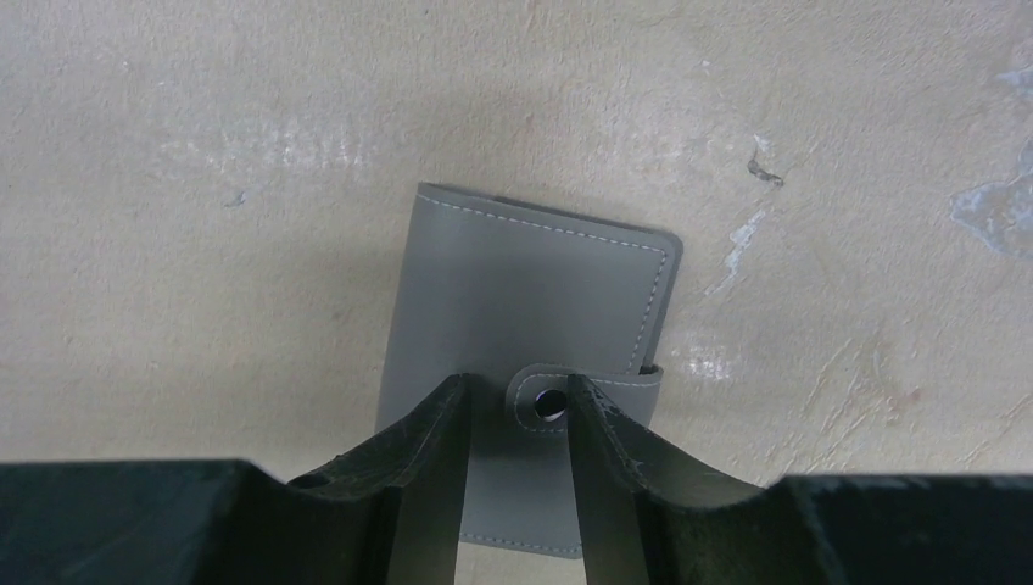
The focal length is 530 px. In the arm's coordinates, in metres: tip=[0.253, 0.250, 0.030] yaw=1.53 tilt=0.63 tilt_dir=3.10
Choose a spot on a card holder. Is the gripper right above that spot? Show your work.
Card holder: at (536, 283)
Going straight down, the gripper lands at: (520, 377)
Offset right in the image ~ 0.005 m
Offset up in the image ~ 0.028 m
Image right, in the arm's axes = (cos(yaw), sin(yaw)) = (cos(1.53), sin(1.53)) = (0.041, 0.999)
Image up, in the arm's axes = (-sin(yaw), cos(yaw)) = (-0.999, 0.041)
Move = offset right * image right + offset up * image up = 0.005 * (0.041, 0.999) + 0.028 * (-0.999, 0.041) = (-0.028, 0.006) m
Goal = tip + move = (0.253, 0.250) + (-0.028, 0.006) = (0.225, 0.256) m
Length of the move = sqrt((-0.028)**2 + 0.006**2) = 0.029 m
Lined up (within 0.02 m)? 0.029 >= 0.02, so no
